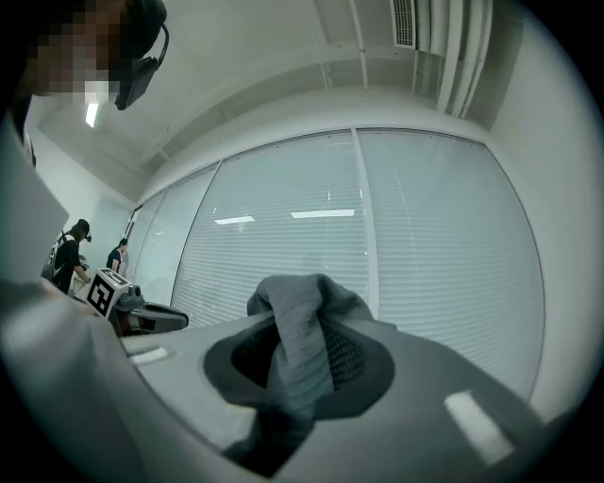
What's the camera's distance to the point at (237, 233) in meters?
It's 0.710 m away.

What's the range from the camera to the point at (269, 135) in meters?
The camera is 0.990 m from the point at (269, 135).

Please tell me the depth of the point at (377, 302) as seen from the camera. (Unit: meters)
0.428 m or so.

